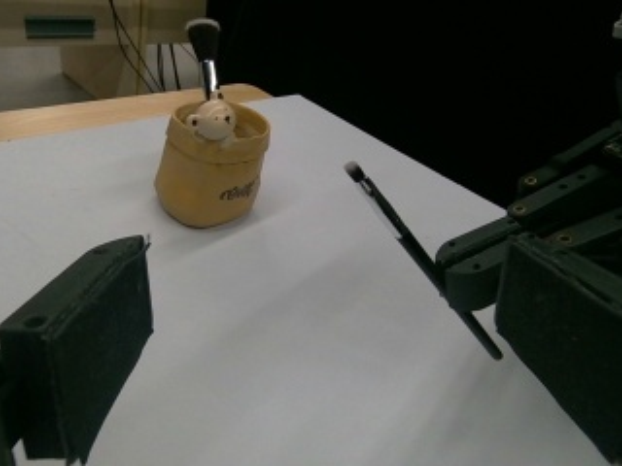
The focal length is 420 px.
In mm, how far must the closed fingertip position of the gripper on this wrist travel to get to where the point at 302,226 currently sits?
258

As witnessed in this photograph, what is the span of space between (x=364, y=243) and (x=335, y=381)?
14.9 centimetres

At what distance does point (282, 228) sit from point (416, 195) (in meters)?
0.188

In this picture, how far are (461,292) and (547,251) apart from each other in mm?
92

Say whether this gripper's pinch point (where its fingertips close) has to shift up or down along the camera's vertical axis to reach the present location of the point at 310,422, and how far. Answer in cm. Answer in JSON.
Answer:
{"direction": "down", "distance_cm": 9.6}

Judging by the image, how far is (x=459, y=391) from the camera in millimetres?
277

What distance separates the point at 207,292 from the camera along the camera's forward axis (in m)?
0.280

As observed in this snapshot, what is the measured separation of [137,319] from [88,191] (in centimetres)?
28.3

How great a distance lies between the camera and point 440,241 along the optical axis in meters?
0.416

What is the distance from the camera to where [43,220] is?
288 mm

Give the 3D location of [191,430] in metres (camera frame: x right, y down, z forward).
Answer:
(-0.060, 0.099, 0.206)

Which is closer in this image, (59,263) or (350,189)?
(59,263)

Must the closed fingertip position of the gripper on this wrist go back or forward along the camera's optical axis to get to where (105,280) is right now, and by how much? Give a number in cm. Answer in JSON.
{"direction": "back", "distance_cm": 3.9}

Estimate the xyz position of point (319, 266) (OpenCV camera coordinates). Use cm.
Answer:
(0.6, 2.7, 33.5)

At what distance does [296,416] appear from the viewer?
9.05 inches

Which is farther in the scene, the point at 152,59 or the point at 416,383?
the point at 152,59

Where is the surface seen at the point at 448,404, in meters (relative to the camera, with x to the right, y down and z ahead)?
(0.083, 0.106, 0.265)

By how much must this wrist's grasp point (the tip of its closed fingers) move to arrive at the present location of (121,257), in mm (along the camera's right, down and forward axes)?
(-40, -2, -31)

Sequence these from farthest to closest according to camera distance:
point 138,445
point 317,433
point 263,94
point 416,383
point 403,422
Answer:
point 263,94 → point 416,383 → point 403,422 → point 317,433 → point 138,445

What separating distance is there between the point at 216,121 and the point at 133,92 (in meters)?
1.569

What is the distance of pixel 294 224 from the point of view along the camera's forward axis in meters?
0.370

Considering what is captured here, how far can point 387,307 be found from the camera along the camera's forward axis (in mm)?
320

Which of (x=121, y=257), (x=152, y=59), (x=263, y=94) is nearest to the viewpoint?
(x=121, y=257)

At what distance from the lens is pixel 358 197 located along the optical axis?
44.1 cm

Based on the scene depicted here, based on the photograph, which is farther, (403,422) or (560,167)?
(403,422)

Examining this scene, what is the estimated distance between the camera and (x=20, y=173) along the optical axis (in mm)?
320
